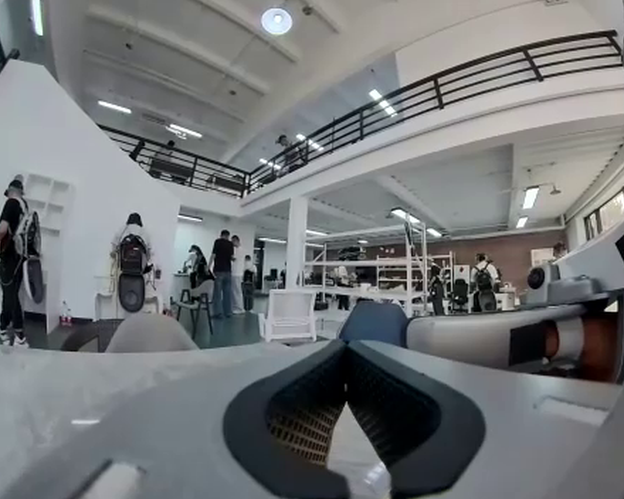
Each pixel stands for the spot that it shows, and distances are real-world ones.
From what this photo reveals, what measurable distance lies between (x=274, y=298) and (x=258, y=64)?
5.984m

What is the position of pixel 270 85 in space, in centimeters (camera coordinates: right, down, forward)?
(-134.1, -467.7, 522.8)

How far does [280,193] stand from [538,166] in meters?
4.556

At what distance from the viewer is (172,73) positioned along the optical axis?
4341mm

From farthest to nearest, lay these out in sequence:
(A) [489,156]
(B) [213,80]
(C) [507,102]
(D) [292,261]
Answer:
(B) [213,80] → (D) [292,261] → (A) [489,156] → (C) [507,102]

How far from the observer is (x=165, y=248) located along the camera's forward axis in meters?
3.094

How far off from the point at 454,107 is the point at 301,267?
316.8cm

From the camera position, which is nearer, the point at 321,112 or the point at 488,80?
the point at 488,80

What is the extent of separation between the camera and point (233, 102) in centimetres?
574.4

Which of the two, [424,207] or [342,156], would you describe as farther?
[424,207]

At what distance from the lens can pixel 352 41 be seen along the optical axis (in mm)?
3189

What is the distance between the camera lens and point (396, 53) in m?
2.675

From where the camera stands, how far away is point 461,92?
190.8 centimetres

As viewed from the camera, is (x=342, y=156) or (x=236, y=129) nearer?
(x=342, y=156)

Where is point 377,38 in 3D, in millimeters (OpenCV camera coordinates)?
(1085, -3881, 2775)

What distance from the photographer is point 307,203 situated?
3844 mm

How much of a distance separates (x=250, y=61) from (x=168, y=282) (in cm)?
555.1

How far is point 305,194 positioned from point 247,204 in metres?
2.070

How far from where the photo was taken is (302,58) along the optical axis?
4291 millimetres

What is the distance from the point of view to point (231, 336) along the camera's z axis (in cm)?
313.7

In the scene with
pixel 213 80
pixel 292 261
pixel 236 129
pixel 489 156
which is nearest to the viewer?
pixel 489 156

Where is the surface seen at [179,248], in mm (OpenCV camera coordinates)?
(-3438, 16, 5230)

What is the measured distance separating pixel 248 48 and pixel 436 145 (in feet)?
17.219
